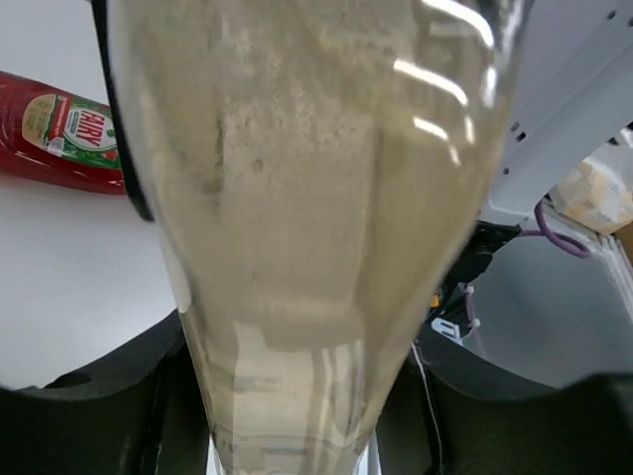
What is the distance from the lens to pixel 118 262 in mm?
356

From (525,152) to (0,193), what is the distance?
0.399 metres

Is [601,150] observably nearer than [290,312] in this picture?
No

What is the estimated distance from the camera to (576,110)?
1.022 ft

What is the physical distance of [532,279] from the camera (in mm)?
663

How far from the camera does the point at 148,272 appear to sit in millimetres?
364

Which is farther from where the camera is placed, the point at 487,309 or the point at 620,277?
the point at 620,277

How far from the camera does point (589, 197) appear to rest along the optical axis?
0.855 metres

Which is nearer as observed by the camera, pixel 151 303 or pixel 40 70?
pixel 151 303

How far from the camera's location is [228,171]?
52mm

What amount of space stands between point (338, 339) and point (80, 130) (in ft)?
1.185

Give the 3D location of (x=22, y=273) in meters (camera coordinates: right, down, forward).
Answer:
(-0.208, 0.025, 0.314)

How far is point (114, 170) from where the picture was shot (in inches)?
14.13

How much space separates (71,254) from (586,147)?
387 mm

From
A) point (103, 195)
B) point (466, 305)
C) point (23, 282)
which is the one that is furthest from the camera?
point (466, 305)

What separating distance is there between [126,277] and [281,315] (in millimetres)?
325

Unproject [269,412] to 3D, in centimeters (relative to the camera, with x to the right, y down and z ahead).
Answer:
(-0.8, 2.8, 7.4)

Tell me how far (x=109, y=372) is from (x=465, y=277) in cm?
39.2

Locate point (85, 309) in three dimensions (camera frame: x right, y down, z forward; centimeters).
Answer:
(-16.6, 5.2, 32.2)

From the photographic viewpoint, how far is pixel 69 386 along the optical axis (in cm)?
6.8

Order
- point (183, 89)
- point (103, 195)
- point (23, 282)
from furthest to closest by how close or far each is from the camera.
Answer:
point (103, 195), point (23, 282), point (183, 89)

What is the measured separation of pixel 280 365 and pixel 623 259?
1005 mm

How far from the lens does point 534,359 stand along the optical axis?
1.804ft
